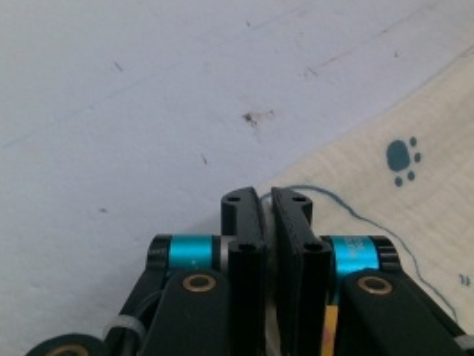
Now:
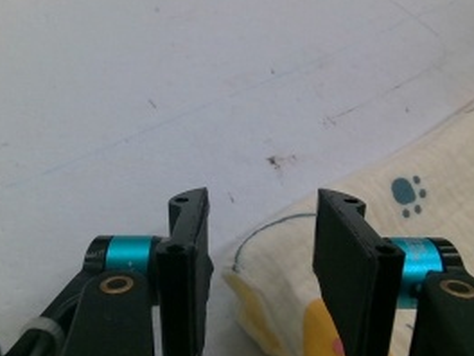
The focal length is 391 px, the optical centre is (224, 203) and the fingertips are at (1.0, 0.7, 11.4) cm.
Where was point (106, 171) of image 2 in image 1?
[71, 140]
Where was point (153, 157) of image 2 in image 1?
[120, 122]
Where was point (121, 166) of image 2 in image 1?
[86, 134]
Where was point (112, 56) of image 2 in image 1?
[74, 19]
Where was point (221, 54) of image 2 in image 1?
[192, 9]
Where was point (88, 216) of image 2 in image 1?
[52, 188]
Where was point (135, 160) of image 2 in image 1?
[101, 127]
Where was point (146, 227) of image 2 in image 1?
[114, 195]
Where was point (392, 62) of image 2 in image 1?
[382, 5]
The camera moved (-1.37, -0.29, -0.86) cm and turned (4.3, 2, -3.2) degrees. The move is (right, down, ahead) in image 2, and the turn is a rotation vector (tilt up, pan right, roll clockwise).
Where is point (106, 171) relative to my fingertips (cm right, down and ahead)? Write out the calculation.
In image 1: (71, 140)
Lens distortion: small
Without the rotation = (71, 140) rotated by (-4.3, -2, 3.2) degrees = (60, 160)
Disparity in x = 60 - 106 = -46 px
Pixels from centre = 60 - 224 = -164 px
Depth = (focal length * move right - pixels from centre * move ahead) / disparity = (391 * (-1.37) - (-164) * (-0.86)) / (-46) = (-535.67 - 141.04) / (-46) = -676.71 / (-46) = 14.7 cm
Right of the camera = (x - centre x) * depth / focal length = (106 - 224) * 14.7 / 391 = -4.4 cm
Down from the camera = (y - centre y) * depth / focal length = (171 - 203) * 14.7 / 391 = -1.2 cm
From the fingertips = (right, down, depth) - fingertips = (-4.4, -1.2, 14.7) - (1.0, 0.7, 11.4) = (-5.4, -1.9, 3.3) cm
Between the fingers? no
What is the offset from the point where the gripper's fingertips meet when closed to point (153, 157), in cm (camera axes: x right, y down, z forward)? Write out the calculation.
In image 1: (120, 122)
Lens distortion: small
Without the rotation = (120, 122) rotated by (-4.3, -2, 3.2) degrees = (111, 146)
Disparity in x = 111 - 153 = -42 px
Pixels from centre = 111 - 224 = -113 px
Depth = (focal length * move right - pixels from centre * move ahead) / disparity = (391 * (-1.37) - (-113) * (-0.86)) / (-42) = (-535.67 - 97.18) / (-42) = -632.85 / (-42) = 15.1 cm
Right of the camera = (x - centre x) * depth / focal length = (153 - 224) * 15.1 / 391 = -2.7 cm
Down from the camera = (y - centre y) * depth / focal length = (157 - 203) * 15.1 / 391 = -1.8 cm
From the fingertips = (right, down, depth) - fingertips = (-2.7, -1.8, 15.1) - (1.0, 0.7, 11.4) = (-3.7, -2.5, 3.7) cm
Between the fingers? no
